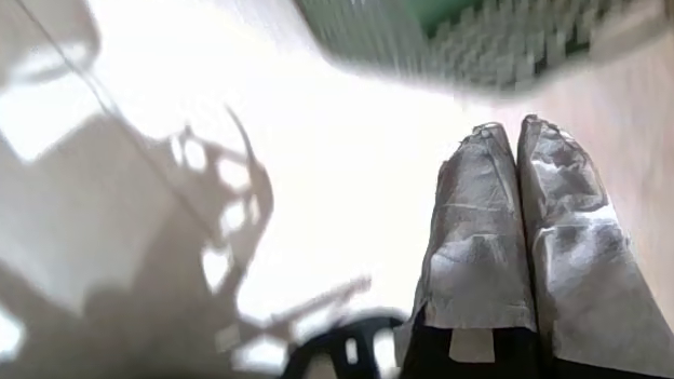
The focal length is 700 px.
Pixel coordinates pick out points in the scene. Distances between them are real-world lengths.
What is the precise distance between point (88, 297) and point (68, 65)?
0.243 m

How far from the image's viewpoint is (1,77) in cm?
74.8

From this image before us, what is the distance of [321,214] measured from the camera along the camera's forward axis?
2.821 feet

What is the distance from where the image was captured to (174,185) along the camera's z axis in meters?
0.805

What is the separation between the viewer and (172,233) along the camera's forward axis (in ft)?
2.652

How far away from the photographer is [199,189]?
81.4cm

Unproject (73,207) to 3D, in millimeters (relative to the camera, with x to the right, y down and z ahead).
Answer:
(-268, 18, 778)

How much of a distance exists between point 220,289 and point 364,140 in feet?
0.799

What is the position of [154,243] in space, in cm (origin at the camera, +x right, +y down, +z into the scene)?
(-19.4, 5.8, 80.4)

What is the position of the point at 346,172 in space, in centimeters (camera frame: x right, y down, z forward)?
(1.4, -2.2, 86.6)

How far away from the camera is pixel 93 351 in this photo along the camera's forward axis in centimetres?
79.4

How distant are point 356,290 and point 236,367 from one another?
0.166 m

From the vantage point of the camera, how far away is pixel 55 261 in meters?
0.776

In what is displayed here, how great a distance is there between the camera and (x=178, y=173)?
0.806 metres

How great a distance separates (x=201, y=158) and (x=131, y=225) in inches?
4.02

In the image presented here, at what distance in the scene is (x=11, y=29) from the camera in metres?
0.746
